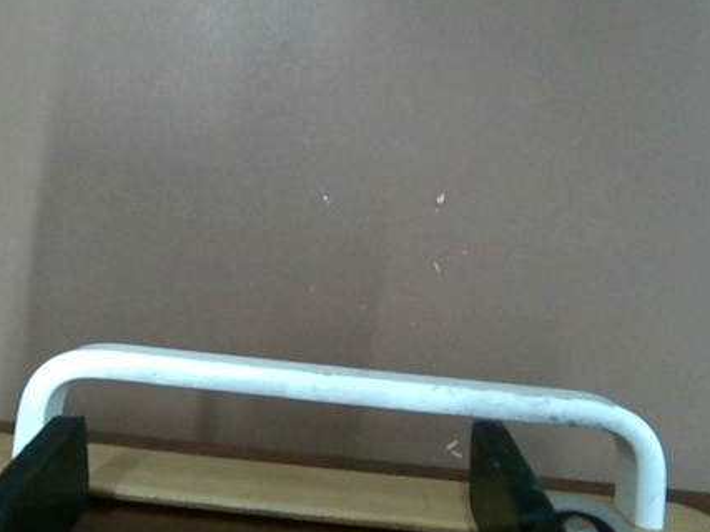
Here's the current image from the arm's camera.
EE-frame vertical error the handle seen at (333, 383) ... 2.3 centimetres up.
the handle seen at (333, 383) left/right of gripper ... Right.
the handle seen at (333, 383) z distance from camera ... 15.1 centimetres.
